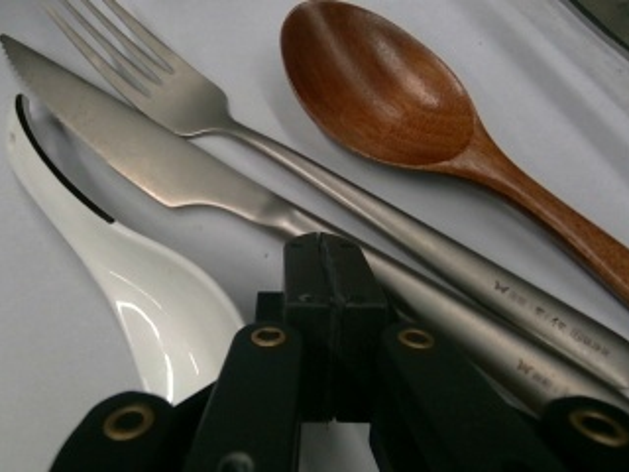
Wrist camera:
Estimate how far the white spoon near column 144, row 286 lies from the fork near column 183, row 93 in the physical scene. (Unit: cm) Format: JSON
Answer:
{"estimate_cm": 7.3}
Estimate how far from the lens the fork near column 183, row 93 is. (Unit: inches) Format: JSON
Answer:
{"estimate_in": 5.6}
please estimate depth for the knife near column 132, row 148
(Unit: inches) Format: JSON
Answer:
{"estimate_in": 5.3}
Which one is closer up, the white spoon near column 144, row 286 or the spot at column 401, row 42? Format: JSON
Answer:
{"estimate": "white spoon near column 144, row 286"}
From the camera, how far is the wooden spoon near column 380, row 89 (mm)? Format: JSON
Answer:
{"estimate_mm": 126}
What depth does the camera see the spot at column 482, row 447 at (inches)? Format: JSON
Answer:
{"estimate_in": 1.9}
